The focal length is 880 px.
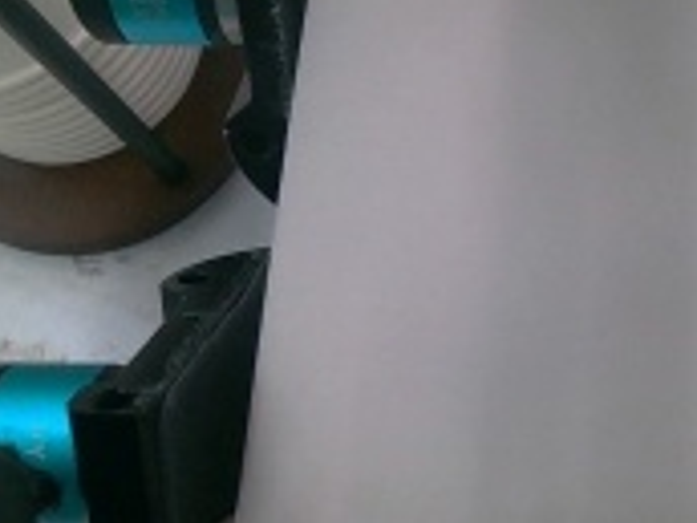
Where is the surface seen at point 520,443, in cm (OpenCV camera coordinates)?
(1.2, 1.2, 5.8)

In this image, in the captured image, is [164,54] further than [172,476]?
Yes

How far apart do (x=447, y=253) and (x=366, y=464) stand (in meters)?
0.016

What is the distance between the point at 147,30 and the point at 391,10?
0.034 m

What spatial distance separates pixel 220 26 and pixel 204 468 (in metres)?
0.045

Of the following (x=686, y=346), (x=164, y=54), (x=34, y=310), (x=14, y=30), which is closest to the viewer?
(x=686, y=346)

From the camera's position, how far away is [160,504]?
70 millimetres

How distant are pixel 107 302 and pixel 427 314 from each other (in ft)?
0.658

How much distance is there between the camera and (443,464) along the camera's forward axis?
0.196 ft

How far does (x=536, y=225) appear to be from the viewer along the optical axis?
2.40 inches

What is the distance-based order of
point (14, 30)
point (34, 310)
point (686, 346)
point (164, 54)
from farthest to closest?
point (34, 310), point (164, 54), point (14, 30), point (686, 346)

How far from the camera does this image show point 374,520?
0.201 ft

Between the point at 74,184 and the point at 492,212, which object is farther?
the point at 74,184

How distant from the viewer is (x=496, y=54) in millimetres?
66

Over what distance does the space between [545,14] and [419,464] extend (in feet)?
0.113

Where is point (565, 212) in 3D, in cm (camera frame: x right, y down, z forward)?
(1.5, -0.3, 6.1)

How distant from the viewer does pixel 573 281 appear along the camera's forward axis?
0.195 feet

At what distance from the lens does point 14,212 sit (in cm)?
24.7

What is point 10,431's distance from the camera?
0.073 metres

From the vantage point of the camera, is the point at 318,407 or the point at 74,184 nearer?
the point at 318,407

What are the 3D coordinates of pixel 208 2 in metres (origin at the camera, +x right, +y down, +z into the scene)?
(-0.014, -0.026, 0.093)

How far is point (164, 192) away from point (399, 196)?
0.605 feet

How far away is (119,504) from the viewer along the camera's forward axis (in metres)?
0.070
